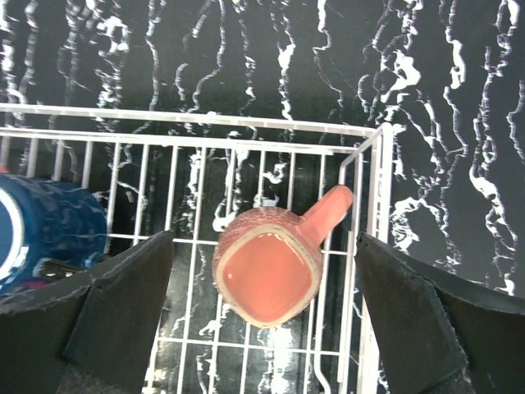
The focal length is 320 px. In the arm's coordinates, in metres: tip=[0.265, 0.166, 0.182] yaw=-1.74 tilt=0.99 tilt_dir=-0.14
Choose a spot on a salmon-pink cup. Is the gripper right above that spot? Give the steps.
Salmon-pink cup: at (267, 258)
Where the gripper would land: (264, 242)
Gap right in the image ≈ 0.002 m
Gap up in the image ≈ -0.009 m
Image right, in the arm's axes = (cos(yaw), sin(yaw)) = (cos(-1.74), sin(-1.74)) = (-0.168, -0.986)
Image up, in the arm's axes = (-sin(yaw), cos(yaw)) = (0.986, -0.168)
Move = gap right × image right + gap up × image up = 0.002 × (-0.168, -0.986) + (-0.009) × (0.986, -0.168) = (-0.009, 0.000) m
Goal = tip + move = (0.265, 0.166) + (-0.009, 0.000) = (0.256, 0.166) m
Distance to move = √((-0.009)² + 0.000²) = 0.009 m
Lined up (within 0.02 m)? 0.009 < 0.02, so yes
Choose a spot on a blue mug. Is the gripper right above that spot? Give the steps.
Blue mug: at (52, 219)
Where the gripper would land: (264, 242)
Gap right in the image ≈ -0.147 m
Gap up in the image ≈ 0.016 m
Image right, in the arm's axes = (cos(yaw), sin(yaw)) = (cos(-1.74), sin(-1.74)) = (-0.168, -0.986)
Image up, in the arm's axes = (-sin(yaw), cos(yaw)) = (0.986, -0.168)
Move = gap right × image right + gap up × image up = -0.147 × (-0.168, -0.986) + 0.016 × (0.986, -0.168) = (0.040, 0.142) m
Goal = tip + move = (0.265, 0.166) + (0.040, 0.142) = (0.305, 0.308) m
Distance to move = √(0.040² + 0.142²) = 0.148 m
Lined up (within 0.02 m)? 0.148 ≥ 0.02, so no
